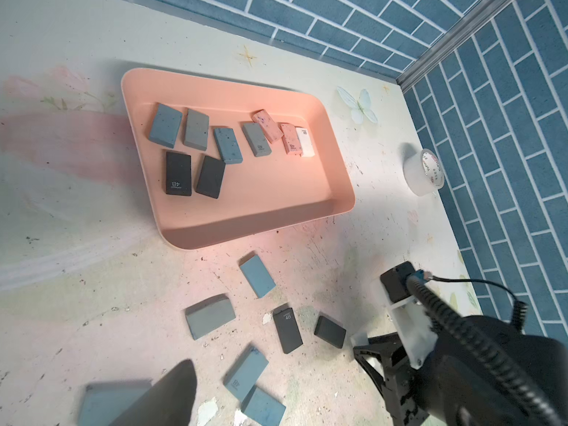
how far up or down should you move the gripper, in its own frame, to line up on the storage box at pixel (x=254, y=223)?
2.4 in down
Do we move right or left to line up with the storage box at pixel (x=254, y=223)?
left
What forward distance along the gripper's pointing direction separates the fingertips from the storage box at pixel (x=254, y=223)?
8.9 in
